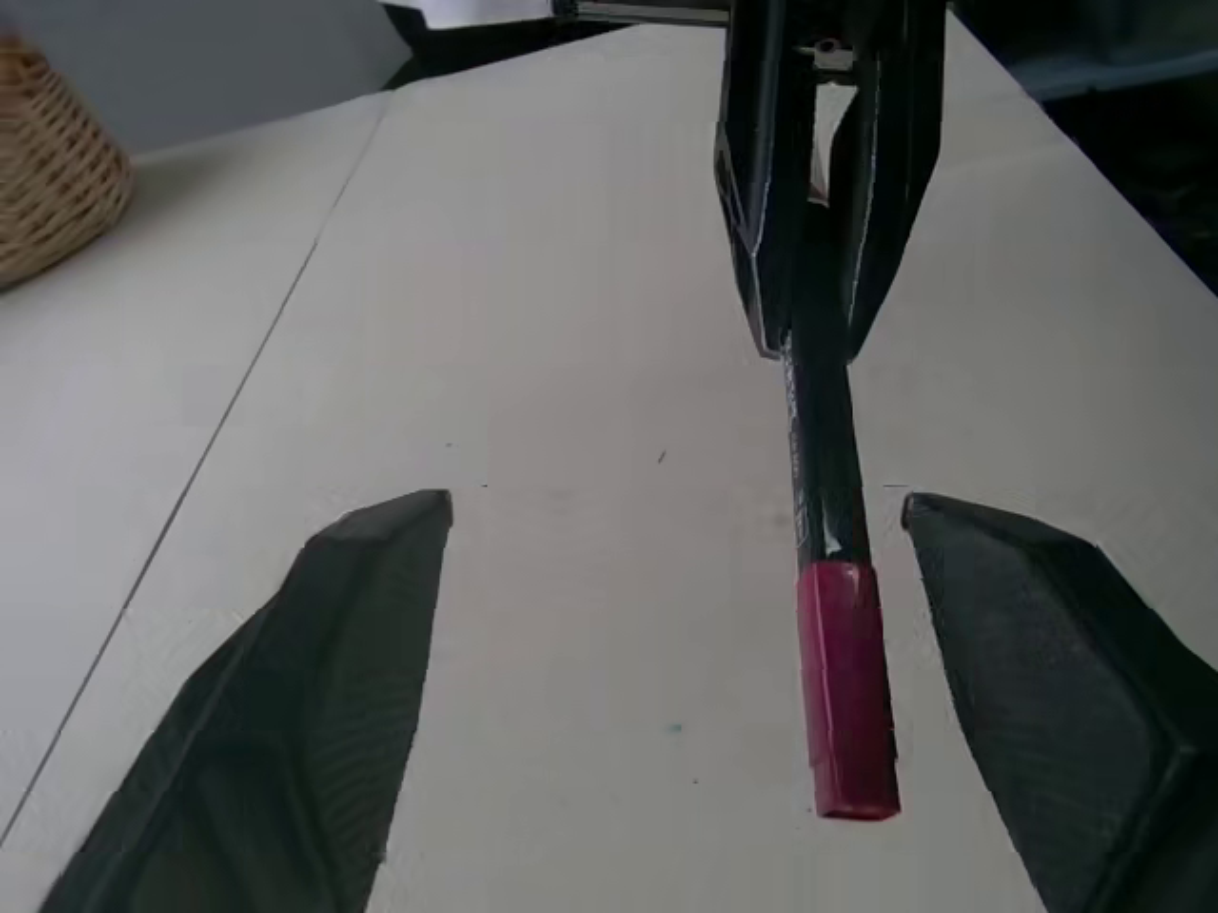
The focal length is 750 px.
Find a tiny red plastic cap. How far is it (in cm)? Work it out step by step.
Location: (845, 691)
Edge pixels: (835, 560), (857, 818)
Apparent span = sqrt((857 - 835)^2 + (818 - 560)^2) = 259 px
Physical span: about 3.3 cm
Distance from the camera = focal length * physical span / apparent span = 750 * 3.3 / 259 = 9.6 cm
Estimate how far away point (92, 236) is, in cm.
47.1
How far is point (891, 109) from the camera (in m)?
0.122
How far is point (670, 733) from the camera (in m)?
0.173
